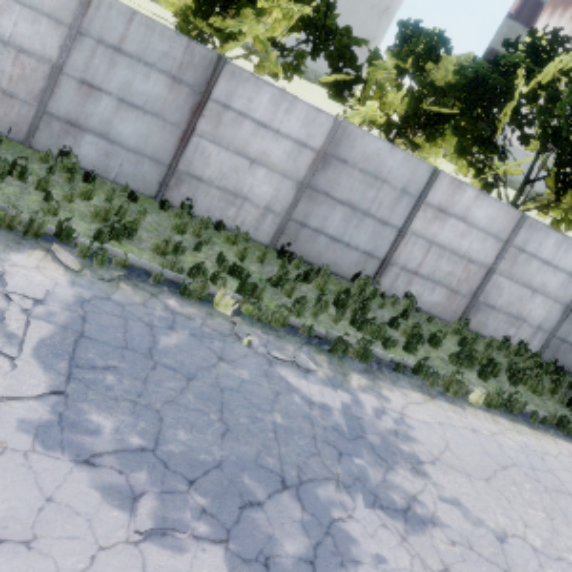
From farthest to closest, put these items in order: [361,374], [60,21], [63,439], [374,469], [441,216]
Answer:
[441,216]
[60,21]
[361,374]
[374,469]
[63,439]

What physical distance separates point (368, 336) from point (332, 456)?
15.7ft

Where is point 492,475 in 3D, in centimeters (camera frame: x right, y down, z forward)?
(367, 330, 1059)

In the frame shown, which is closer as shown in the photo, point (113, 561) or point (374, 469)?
point (113, 561)

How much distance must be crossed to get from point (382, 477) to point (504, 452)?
3634mm

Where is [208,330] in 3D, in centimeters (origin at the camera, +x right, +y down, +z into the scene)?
(-119, 70, 1077)

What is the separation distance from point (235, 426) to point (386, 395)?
12.1ft

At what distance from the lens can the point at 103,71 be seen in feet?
45.0

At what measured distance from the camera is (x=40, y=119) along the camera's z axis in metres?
14.1

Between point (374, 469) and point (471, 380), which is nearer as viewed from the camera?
point (374, 469)

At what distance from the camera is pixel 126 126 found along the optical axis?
1426cm

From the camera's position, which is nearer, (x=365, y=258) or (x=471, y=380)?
(x=471, y=380)

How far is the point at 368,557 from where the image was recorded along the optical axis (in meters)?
7.66

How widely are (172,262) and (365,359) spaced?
4.13m

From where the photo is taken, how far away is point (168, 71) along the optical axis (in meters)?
13.8

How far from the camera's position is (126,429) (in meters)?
7.91

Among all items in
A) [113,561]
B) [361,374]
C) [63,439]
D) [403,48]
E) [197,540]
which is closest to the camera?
[113,561]

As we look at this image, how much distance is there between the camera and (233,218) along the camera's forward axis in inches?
601

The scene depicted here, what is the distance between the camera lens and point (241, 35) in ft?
59.4

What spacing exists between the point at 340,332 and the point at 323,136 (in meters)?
4.71

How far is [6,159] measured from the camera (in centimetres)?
1245

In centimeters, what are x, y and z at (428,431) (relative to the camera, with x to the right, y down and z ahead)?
(261, 258, 1096)

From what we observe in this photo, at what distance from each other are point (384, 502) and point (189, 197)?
8.88 m
